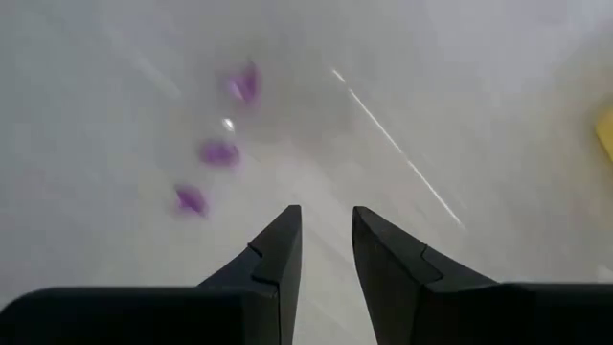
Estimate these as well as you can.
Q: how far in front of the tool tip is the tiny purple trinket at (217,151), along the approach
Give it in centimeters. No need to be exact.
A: I'd say 9 cm.
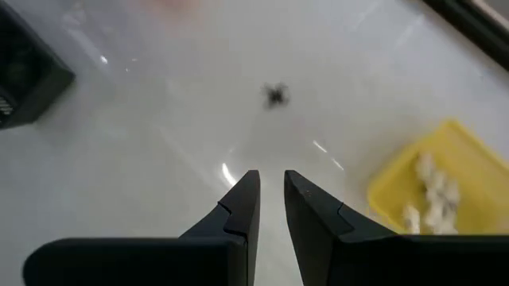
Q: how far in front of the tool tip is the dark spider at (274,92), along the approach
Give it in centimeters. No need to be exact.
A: I'd say 21 cm.
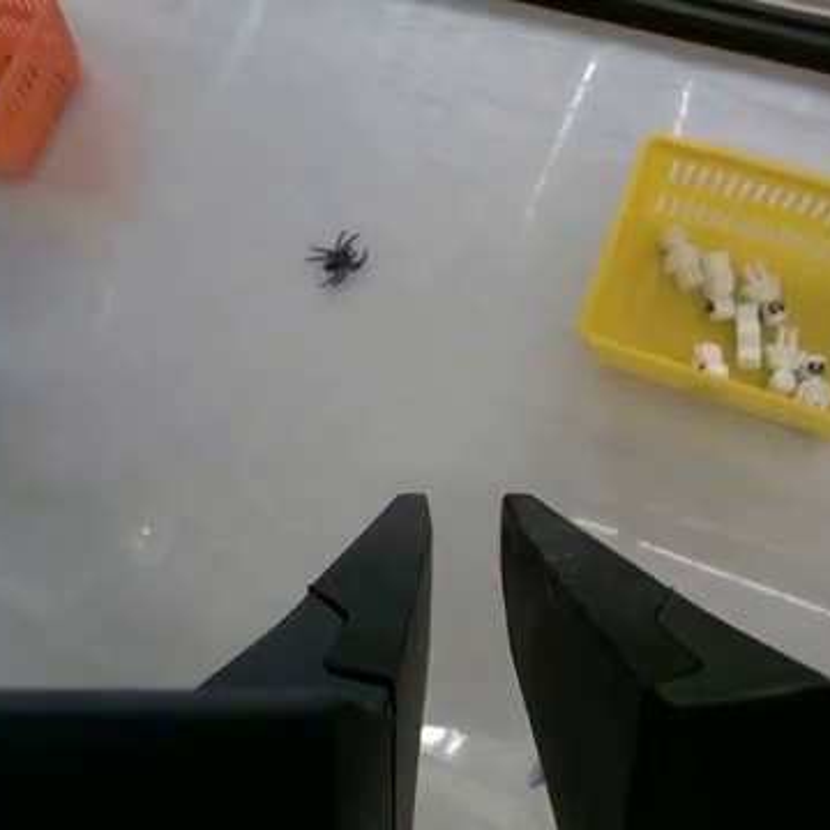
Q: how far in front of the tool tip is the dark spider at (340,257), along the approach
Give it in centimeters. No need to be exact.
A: I'd say 33 cm.
